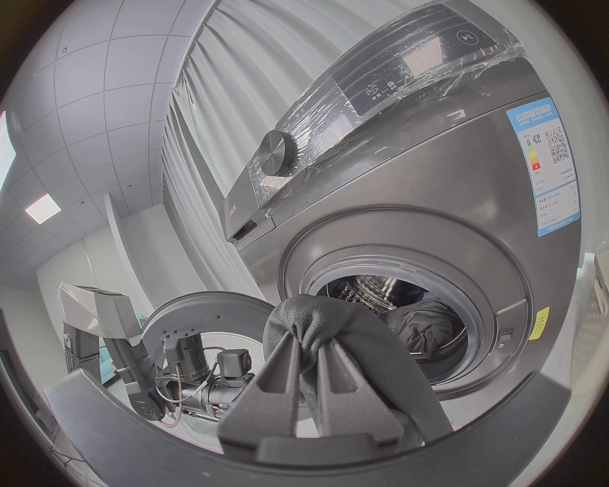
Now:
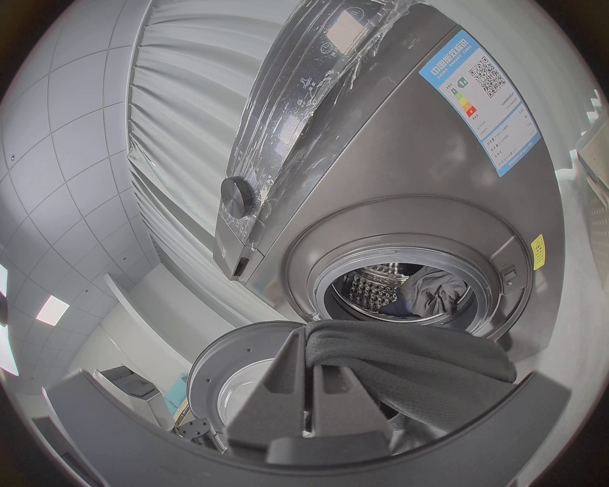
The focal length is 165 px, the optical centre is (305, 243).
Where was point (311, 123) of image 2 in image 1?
[395, 107]
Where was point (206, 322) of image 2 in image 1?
[183, 276]
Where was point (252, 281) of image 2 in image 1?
[247, 251]
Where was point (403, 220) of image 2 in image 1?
[438, 242]
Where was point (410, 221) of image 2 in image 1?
[444, 246]
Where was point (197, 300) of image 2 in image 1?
[183, 252]
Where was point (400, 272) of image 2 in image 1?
[389, 300]
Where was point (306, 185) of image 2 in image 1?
[359, 167]
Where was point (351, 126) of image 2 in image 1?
[430, 128]
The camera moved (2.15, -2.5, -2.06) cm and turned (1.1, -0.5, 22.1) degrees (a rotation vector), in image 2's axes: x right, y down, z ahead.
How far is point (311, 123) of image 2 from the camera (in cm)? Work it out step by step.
Same point in image 1: (395, 107)
Lens distortion: too large to triangulate
Depth by eye ≈ 12.5 cm
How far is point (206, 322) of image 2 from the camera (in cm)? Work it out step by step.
Same point in image 1: (183, 276)
Lens distortion: too large to triangulate
Depth by eye ≈ 322.6 cm
